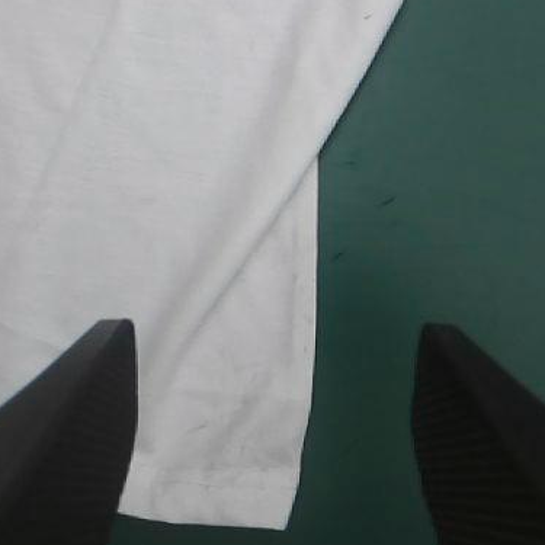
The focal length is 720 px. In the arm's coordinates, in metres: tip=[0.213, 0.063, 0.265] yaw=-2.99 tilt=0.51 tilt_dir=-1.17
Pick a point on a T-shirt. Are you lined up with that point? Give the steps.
T-shirt: pixel (227, 452)
Going straight down, the gripper lands at: (326, 317)
Error right in the picture ≈ -0.040 m
Error up in the picture ≈ -0.057 m
Picture right, in the arm's axes = (cos(yaw), sin(yaw)) = (cos(-2.99), sin(-2.99)) = (-0.989, -0.151)
Picture up, in the arm's axes = (-sin(yaw), cos(yaw)) = (0.151, -0.989)
Move = error right * picture right + error up * picture up = -0.040 * (-0.989, -0.151) + (-0.057) * (0.151, -0.989) = (0.031, 0.062) m
Goal = tip + move = (0.213, 0.063) + (0.031, 0.062) = (0.244, 0.125) m
Length of the move = sqrt(0.031^2 + 0.062^2) = 0.069 m
Lined up (within 0.02 m)? 0.069 >= 0.02, so no
